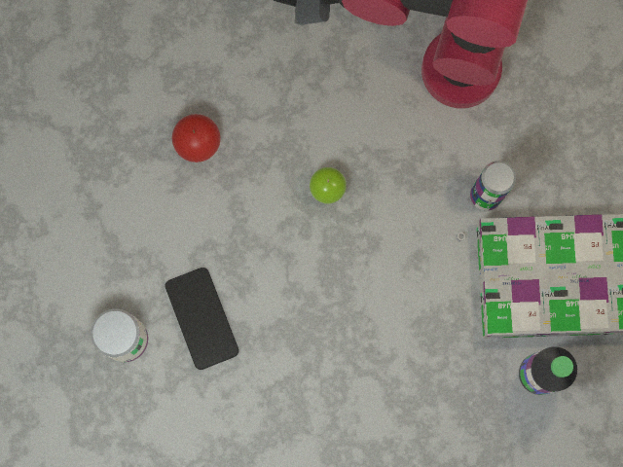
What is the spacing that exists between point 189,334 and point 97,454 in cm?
23.7

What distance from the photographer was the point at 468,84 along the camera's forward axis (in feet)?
6.31

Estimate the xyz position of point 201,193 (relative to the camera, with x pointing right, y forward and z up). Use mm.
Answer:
(-182, 1936, 66)

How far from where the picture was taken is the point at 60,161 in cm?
194.5

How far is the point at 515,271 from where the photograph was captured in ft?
6.11

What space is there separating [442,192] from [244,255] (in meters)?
0.34

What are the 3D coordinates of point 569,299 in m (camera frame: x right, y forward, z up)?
(0.407, 1.854, -0.103)

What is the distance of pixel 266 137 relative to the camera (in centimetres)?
195.3

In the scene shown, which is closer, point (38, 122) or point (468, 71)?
point (468, 71)

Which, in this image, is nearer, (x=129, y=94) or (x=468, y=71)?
(x=468, y=71)

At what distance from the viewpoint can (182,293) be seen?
1898mm

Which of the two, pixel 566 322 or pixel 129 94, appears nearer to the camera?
pixel 566 322

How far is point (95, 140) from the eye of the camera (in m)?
1.95

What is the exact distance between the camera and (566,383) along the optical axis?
1.75 meters

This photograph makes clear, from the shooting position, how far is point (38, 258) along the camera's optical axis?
191.6 centimetres

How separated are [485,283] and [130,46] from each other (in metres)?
0.71

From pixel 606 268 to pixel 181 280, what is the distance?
0.68 m
